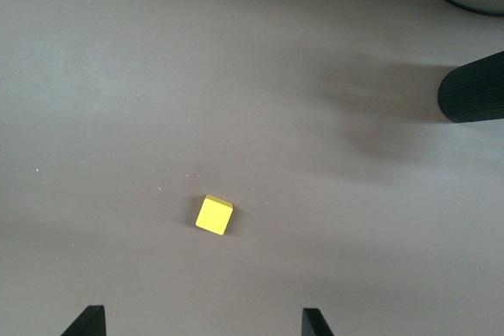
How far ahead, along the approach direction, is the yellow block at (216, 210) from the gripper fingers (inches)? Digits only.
15.4
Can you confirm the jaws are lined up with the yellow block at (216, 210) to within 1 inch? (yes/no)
yes
